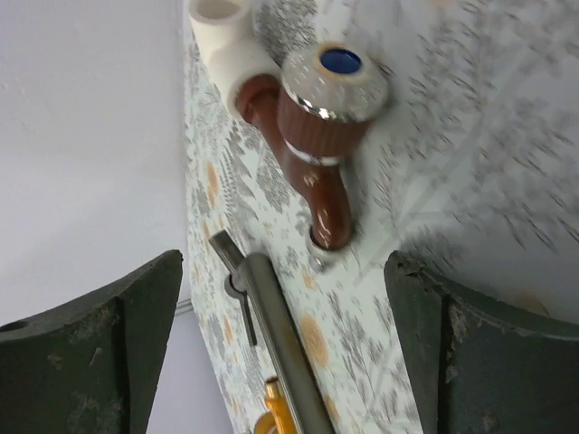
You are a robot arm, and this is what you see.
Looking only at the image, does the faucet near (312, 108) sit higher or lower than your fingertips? higher
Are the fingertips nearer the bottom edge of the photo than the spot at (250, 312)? no
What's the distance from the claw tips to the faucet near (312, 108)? 64 mm
